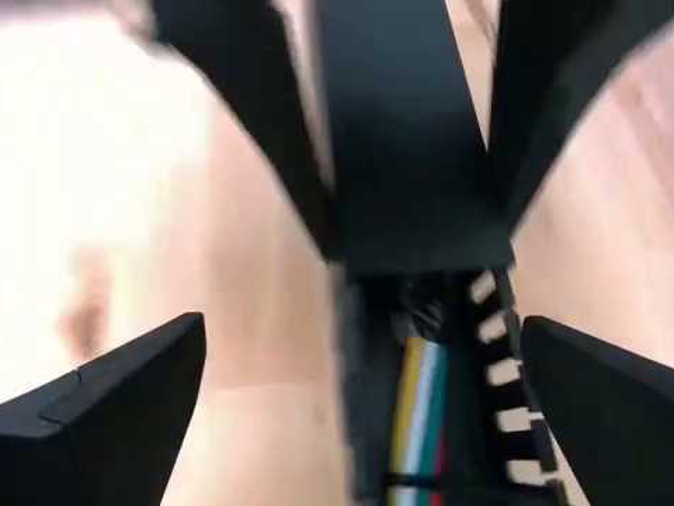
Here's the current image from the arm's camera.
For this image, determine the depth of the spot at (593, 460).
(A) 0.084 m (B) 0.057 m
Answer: A
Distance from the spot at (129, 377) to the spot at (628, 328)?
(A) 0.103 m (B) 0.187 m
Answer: B
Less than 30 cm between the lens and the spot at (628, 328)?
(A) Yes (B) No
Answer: A
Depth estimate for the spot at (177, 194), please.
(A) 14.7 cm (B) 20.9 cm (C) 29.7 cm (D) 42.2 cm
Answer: B
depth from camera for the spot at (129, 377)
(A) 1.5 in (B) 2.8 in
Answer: B
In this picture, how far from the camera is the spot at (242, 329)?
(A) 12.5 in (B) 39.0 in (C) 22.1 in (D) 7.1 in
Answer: D
